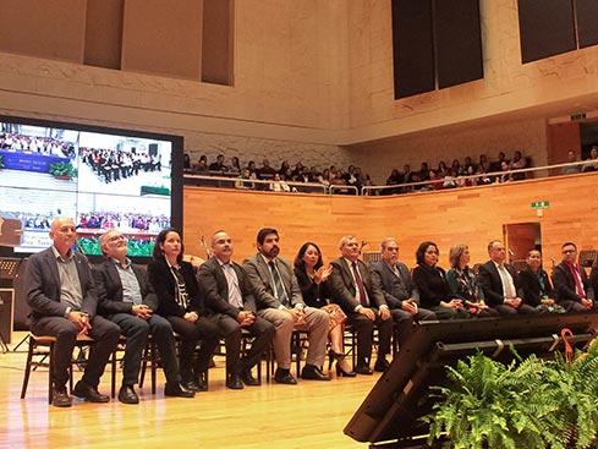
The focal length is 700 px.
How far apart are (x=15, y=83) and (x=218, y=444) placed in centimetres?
1252

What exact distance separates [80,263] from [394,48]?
43.4ft

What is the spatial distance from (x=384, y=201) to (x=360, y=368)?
9918mm

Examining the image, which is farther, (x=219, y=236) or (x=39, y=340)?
(x=219, y=236)

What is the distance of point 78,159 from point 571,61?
31.5 feet

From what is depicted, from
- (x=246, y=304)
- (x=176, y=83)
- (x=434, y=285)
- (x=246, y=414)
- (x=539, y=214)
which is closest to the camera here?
(x=246, y=414)

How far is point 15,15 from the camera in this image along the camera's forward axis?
14.0 metres

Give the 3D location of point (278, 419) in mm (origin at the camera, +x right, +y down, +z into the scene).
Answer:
(-112, 1057, 3804)

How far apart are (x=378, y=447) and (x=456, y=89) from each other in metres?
14.3

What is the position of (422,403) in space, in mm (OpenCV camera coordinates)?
(431, 623, 2433)

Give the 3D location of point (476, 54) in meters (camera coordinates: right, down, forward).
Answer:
(3.88, -3.72, 15.22)

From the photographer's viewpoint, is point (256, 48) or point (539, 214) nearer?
point (539, 214)

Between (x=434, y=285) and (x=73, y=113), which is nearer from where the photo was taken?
(x=434, y=285)

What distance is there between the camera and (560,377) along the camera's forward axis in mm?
2470

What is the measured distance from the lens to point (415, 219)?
600 inches

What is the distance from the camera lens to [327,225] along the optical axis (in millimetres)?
15107

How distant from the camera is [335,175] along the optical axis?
1666 centimetres

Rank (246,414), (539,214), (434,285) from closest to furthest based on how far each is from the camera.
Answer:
(246,414) < (434,285) < (539,214)

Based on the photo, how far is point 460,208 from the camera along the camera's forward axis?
14500mm

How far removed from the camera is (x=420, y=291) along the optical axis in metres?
6.72

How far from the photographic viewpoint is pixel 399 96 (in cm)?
1662

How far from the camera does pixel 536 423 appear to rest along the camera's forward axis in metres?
2.28

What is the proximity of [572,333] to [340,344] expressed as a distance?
331 cm
